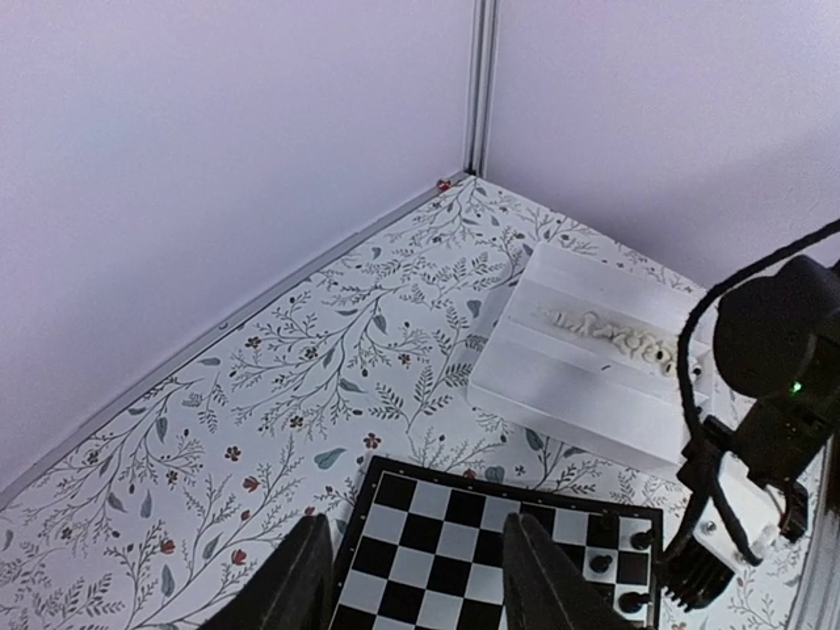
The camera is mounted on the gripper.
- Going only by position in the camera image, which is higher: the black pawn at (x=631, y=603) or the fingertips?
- The fingertips.
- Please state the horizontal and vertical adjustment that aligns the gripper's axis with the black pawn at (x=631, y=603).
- Right by 0.179 metres, then down by 0.257 metres.
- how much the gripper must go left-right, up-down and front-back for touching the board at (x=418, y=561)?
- Right by 0.001 metres, then down by 0.241 metres, then forward by 0.145 metres.
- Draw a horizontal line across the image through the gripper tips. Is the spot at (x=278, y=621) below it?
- Yes.
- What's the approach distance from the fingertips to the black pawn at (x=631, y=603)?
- Around 0.092 metres.
